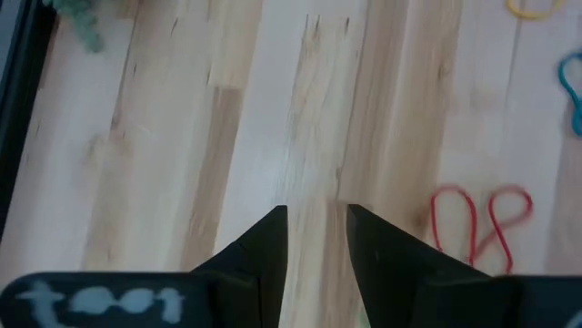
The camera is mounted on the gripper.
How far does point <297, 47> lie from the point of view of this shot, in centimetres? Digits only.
26.8

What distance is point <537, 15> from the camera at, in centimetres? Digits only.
23.9

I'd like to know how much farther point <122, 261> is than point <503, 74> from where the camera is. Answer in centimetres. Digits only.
3.7

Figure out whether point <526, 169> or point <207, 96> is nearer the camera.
point <526, 169>

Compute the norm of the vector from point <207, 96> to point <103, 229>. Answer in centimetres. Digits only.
16.3

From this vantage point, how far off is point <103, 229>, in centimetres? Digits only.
28.2

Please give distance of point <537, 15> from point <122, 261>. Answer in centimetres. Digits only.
42.1

